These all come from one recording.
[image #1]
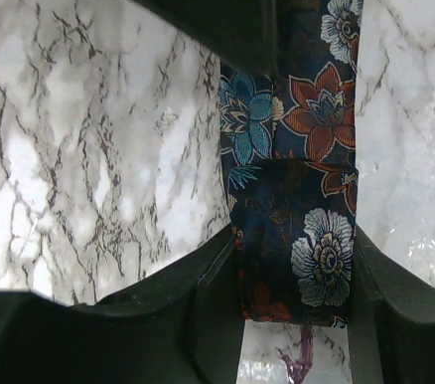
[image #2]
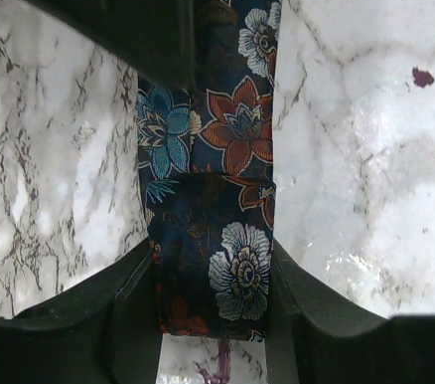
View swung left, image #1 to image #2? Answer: no
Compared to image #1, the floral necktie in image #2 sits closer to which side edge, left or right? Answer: left
